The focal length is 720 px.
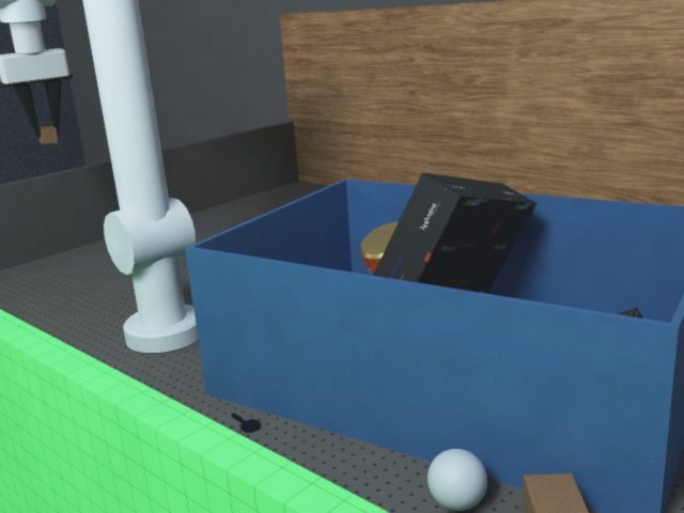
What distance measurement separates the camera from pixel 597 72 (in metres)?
1.519

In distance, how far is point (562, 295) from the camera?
3.654ft

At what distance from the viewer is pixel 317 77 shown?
81.23 inches

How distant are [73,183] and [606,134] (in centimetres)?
120.8

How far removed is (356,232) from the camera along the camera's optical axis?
1285mm

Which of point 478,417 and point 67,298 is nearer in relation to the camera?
point 478,417

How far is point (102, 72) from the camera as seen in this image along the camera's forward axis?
1.048 meters

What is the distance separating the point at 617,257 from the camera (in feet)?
3.445

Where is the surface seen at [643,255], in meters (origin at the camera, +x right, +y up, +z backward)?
(0.429, 0.001, -1.029)

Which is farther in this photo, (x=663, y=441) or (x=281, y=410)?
(x=281, y=410)

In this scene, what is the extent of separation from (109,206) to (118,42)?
81.0 centimetres

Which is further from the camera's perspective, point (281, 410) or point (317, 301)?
point (281, 410)

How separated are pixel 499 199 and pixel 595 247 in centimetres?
22.2

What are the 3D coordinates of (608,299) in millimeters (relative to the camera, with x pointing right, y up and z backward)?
(397, -64, -1077)

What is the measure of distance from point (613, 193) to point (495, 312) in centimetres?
96.0

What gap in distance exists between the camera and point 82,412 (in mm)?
377

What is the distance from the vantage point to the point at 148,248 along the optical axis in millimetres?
1109

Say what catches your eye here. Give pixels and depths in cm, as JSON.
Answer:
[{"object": "ball", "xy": [457, 479], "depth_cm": 73.3}, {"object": "box", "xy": [455, 233], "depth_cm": 89.0}, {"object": "key", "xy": [247, 424], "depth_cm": 94.0}]
